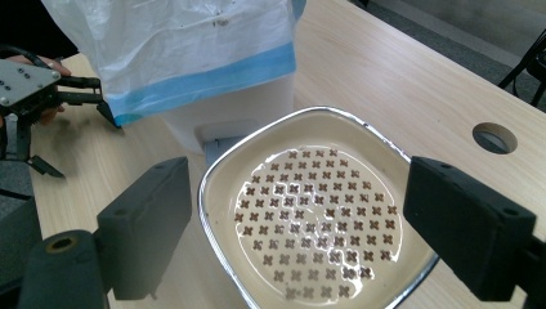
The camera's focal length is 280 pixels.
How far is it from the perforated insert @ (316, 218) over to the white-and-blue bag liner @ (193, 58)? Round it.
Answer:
14 cm
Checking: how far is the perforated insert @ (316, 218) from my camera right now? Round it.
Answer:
20 cm
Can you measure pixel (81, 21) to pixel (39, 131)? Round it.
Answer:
31 cm
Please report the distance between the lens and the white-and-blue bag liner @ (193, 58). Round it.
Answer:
19 cm
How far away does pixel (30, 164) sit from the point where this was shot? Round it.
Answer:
34 cm
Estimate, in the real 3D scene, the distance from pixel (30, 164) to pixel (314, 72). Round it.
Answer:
40 cm
